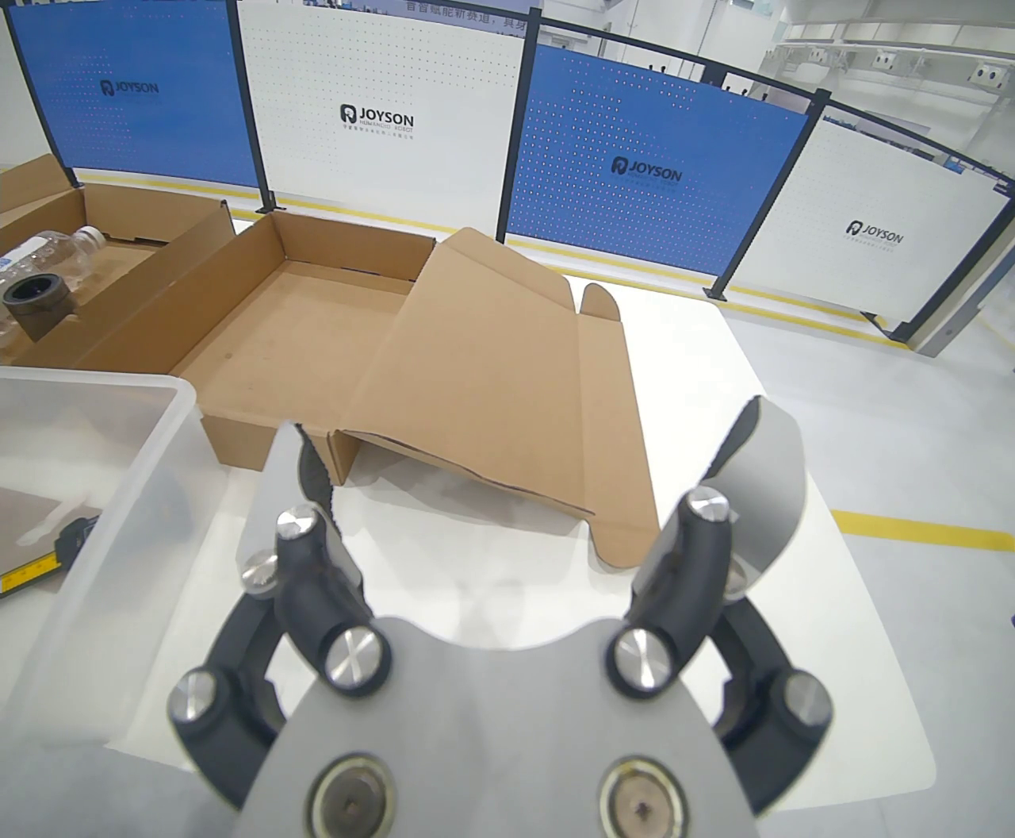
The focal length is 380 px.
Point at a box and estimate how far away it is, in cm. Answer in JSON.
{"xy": [456, 353], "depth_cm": 34.8}
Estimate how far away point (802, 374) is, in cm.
187.6
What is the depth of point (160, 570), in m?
0.208
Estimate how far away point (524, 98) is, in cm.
186.7
